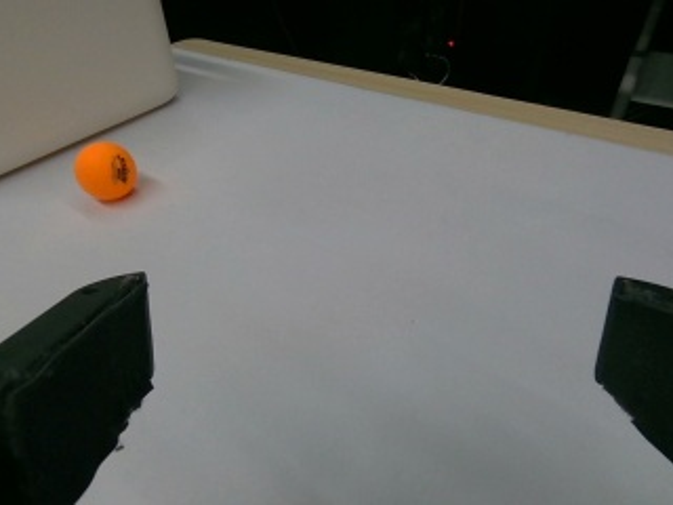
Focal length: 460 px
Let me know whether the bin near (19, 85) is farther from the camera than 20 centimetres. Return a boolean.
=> True
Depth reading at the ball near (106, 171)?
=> 30.4 centimetres
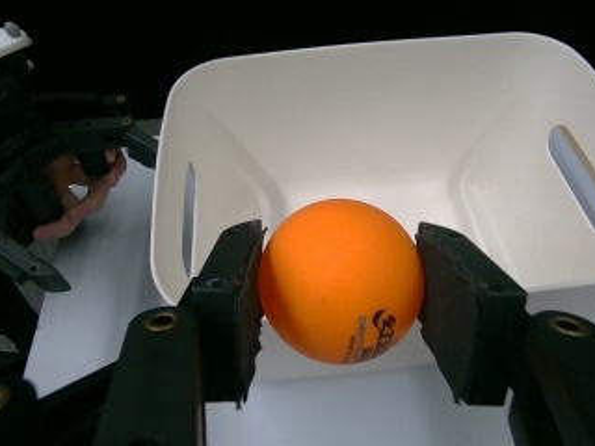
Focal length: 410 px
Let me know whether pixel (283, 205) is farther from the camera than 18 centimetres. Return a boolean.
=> True
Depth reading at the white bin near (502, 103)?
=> 31.0 centimetres
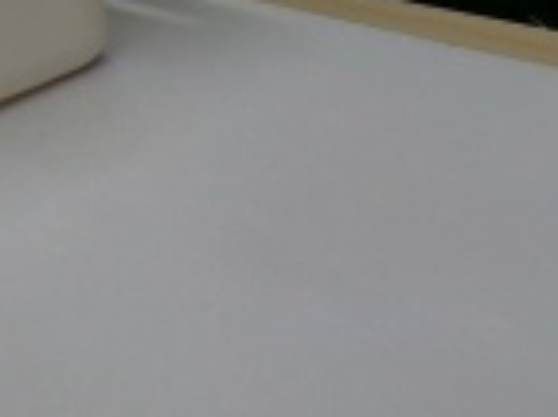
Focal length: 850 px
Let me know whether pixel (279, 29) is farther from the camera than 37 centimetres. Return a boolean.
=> True
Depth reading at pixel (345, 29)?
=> 50.0 centimetres
